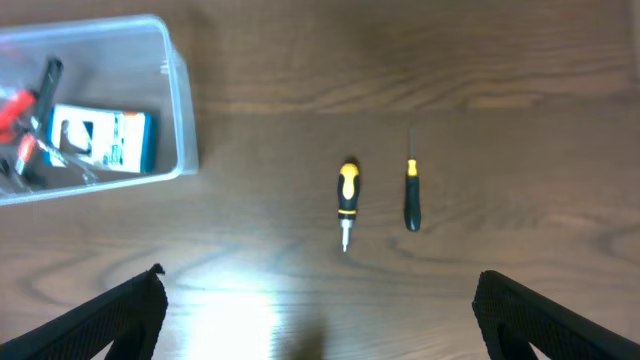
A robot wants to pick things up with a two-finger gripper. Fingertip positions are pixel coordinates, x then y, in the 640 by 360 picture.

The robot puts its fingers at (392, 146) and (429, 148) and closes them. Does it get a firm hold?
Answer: No

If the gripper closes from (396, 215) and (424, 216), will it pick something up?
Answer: Yes

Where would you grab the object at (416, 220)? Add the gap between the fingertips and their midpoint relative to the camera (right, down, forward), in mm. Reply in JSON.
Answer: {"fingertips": [[397, 194], [422, 196]], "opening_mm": 35, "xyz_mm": [132, 24, 461]}

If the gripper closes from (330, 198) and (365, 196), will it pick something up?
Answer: Yes

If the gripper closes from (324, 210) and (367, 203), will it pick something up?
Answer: Yes

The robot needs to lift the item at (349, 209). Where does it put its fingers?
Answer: [[330, 206], [362, 206]]

